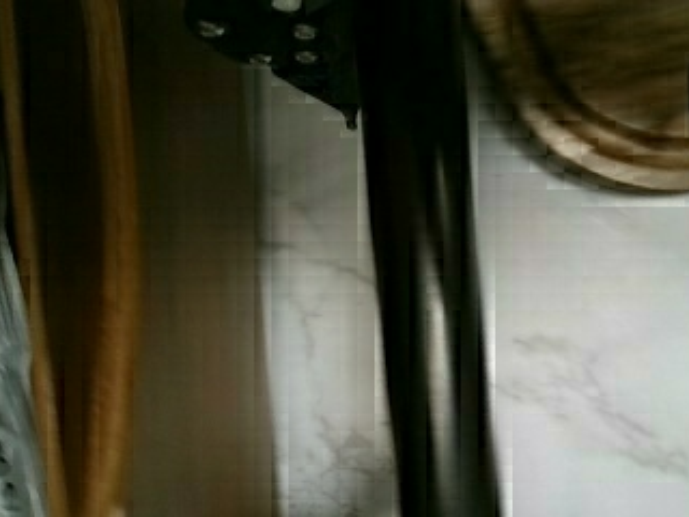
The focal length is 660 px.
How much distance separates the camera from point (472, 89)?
0.205 meters

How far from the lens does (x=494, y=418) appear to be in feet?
0.684

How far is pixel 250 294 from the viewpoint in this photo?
0.712 feet

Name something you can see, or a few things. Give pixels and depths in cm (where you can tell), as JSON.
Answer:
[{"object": "bar handle", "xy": [427, 324]}, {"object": "white marble counter", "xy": [657, 356], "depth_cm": 20.1}]

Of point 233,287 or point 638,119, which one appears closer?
point 638,119

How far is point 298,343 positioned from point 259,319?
0.048 feet

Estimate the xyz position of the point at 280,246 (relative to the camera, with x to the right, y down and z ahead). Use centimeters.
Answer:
(-2.0, -0.4, 21.6)

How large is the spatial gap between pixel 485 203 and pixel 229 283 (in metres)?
0.085

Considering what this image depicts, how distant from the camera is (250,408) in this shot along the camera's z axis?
0.218 metres

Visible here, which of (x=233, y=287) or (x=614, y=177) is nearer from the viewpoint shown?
(x=614, y=177)

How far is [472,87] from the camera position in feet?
0.671

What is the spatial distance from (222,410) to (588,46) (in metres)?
0.157

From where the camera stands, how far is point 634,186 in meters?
0.186

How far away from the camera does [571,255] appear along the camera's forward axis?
0.666ft

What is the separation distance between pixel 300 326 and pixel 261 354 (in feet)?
0.051

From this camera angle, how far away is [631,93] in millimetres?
185

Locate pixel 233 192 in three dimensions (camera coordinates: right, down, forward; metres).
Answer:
(-0.035, -0.021, 0.215)
